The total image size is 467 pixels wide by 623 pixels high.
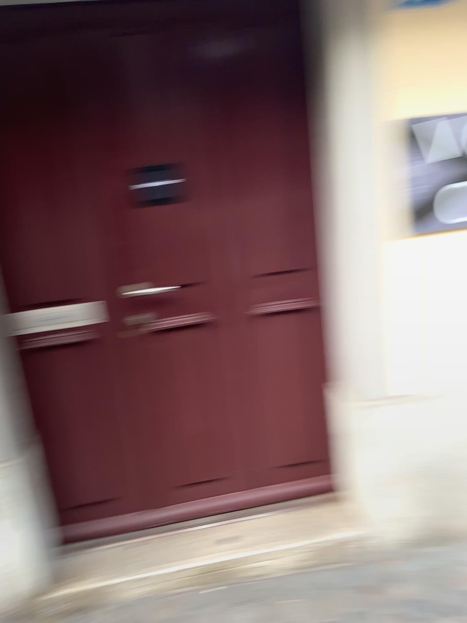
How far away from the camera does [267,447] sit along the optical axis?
2146mm

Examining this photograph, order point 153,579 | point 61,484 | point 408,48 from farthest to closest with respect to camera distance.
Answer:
1. point 61,484
2. point 153,579
3. point 408,48

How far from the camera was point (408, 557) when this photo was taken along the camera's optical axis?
2.01m

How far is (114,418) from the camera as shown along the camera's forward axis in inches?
78.6

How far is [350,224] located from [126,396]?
3.43 ft

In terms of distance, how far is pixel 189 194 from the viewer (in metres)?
1.88

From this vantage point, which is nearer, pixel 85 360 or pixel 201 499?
pixel 85 360

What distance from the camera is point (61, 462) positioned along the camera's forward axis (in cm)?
199

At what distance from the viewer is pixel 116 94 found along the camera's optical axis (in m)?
1.76

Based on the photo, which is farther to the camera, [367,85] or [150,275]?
[150,275]

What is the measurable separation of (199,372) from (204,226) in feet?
1.84

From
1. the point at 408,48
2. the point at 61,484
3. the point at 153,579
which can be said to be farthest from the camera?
the point at 61,484

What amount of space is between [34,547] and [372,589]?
1224 mm

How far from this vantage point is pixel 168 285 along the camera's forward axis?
1.93 meters

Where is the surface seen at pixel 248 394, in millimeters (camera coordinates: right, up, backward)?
(55, -338, -2076)

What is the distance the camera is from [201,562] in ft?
6.25

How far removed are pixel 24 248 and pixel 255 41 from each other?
3.54 ft

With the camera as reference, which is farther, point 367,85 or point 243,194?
point 243,194

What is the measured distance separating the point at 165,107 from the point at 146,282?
0.62 meters

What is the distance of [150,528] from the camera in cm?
208

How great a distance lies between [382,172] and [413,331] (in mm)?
579

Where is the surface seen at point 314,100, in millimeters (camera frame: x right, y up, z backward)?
(269, 711, -1760)

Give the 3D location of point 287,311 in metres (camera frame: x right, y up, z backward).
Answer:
(0.21, -0.01, -2.03)
